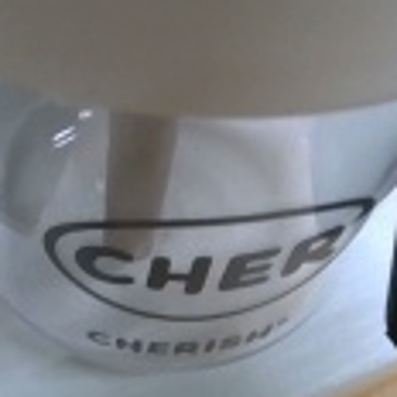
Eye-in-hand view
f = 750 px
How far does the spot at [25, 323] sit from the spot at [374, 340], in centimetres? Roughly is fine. 6 cm
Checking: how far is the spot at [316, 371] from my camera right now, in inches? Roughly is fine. 5 in
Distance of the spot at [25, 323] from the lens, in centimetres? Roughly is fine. 13 cm
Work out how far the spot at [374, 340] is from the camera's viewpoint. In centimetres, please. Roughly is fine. 14 cm
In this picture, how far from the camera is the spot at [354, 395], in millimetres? 154 mm
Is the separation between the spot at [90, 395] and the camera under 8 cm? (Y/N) N
